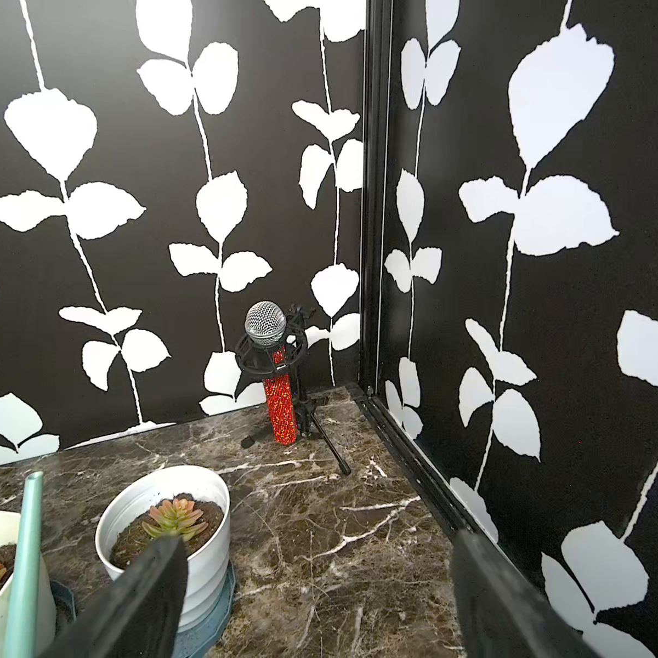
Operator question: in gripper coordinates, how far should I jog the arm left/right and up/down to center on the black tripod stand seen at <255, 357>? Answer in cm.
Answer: left: 8.0 cm; down: 14.7 cm
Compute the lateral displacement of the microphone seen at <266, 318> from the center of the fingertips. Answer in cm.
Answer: left: 6.2 cm
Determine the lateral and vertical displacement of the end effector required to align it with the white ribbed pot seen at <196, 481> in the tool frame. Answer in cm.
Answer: left: 14.1 cm; down: 24.7 cm
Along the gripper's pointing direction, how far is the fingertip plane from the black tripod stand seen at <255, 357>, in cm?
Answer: about 35.5 cm
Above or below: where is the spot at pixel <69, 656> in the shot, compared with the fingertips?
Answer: below
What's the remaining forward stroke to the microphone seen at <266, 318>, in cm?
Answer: about 35.3 cm
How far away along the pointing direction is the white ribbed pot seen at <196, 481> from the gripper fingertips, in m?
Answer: about 0.256 m
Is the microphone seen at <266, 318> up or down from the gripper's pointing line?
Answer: down
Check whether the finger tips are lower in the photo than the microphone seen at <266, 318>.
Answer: yes
